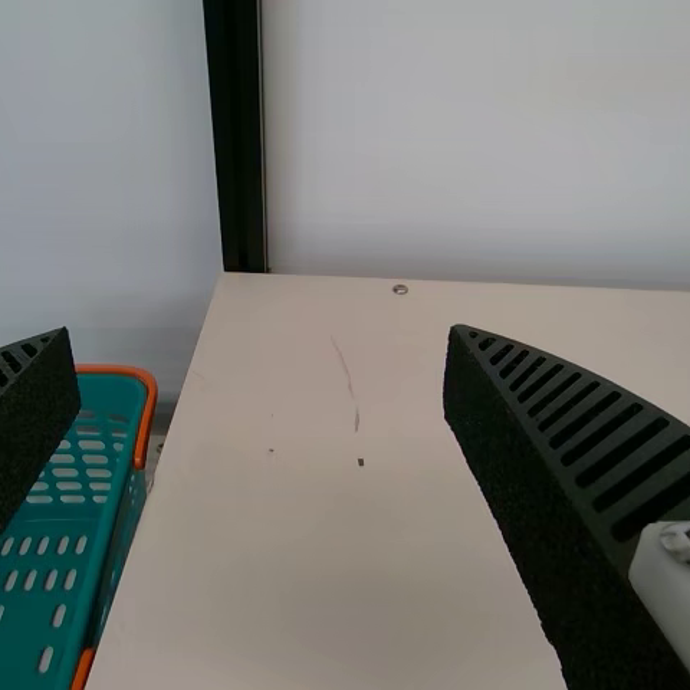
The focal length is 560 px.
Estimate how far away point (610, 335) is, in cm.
46.8
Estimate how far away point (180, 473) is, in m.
0.35
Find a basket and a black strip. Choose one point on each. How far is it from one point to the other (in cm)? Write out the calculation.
Basket: at (29, 617), depth ≈ 49.2 cm
Black strip: at (240, 97), depth ≈ 45.3 cm
Difference in the image plane ≈ 48.2 cm
Depth difference = 49.2 - 45.3 = 3.9 cm
Total distance = √(difference in the image plane² + depth difference²) = √(48.2² + 3.9²) = 48.4 cm
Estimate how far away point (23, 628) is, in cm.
48.4
